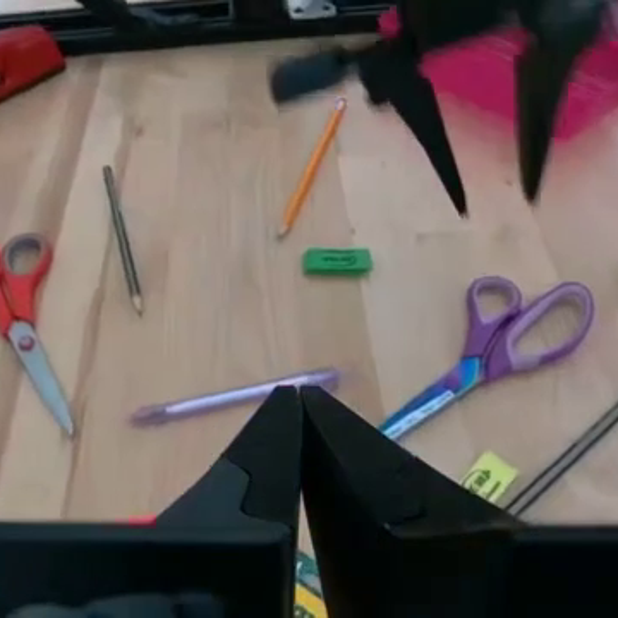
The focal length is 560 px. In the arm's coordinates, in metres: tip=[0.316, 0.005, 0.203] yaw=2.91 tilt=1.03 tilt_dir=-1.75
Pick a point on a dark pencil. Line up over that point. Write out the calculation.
Dark pencil: pixel (107, 170)
Where the gripper would land: (302, 614)
Offset right in the picture ≈ -0.146 m
Offset up in the picture ≈ 0.350 m
Picture right, in the arm's axes = (cos(yaw), sin(yaw)) = (cos(2.91), sin(2.91)) = (-0.973, 0.230)
Picture up, in the arm's axes = (-sin(yaw), cos(yaw)) = (-0.230, -0.973)
Move = offset right * picture right + offset up * picture up = -0.146 * (-0.973, 0.230) + 0.350 * (-0.230, -0.973) = (0.062, -0.374) m
New position = tip + move = (0.316, 0.005) + (0.062, -0.374) = (0.378, -0.369) m
Length of the move = sqrt(0.062^2 + (-0.374)^2) = 0.379 m
Lined up before the move (within 0.02 m)? 0.379 >= 0.02, so no
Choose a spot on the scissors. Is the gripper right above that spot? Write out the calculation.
Scissors: pixel (491, 359)
Where the gripper would land: (302, 614)
Offset right in the picture ≈ 0.127 m
Offset up in the picture ≈ 0.137 m
Picture right, in the arm's axes = (cos(yaw), sin(yaw)) = (cos(2.91), sin(2.91)) = (-0.973, 0.230)
Picture up, in the arm's axes = (-sin(yaw), cos(yaw)) = (-0.230, -0.973)
Move = offset right * picture right + offset up * picture up = 0.127 * (-0.973, 0.230) + 0.137 * (-0.230, -0.973) = (-0.155, -0.104) m
New position = tip + move = (0.316, 0.005) + (-0.155, -0.104) = (0.161, -0.099) m
Length of the move = sqrt((-0.155)^2 + (-0.104)^2) = 0.187 m
Lined up (within 0.02 m)? 0.187 >= 0.02, so no
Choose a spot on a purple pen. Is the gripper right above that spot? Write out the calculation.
Purple pen: pixel (153, 414)
Where the gripper would land: (302, 614)
Offset right in the picture ≈ -0.084 m
Offset up in the picture ≈ 0.111 m
Picture right, in the arm's axes = (cos(yaw), sin(yaw)) = (cos(2.91), sin(2.91)) = (-0.973, 0.230)
Picture up, in the arm's axes = (-sin(yaw), cos(yaw)) = (-0.230, -0.973)
Move = offset right * picture right + offset up * picture up = -0.084 * (-0.973, 0.230) + 0.111 * (-0.230, -0.973) = (0.056, -0.127) m
New position = tip + move = (0.316, 0.005) + (0.056, -0.127) = (0.372, -0.122) m
Length of the move = sqrt(0.056^2 + (-0.127)^2) = 0.139 m
Lined up (within 0.02 m)? 0.139 >= 0.02, so no
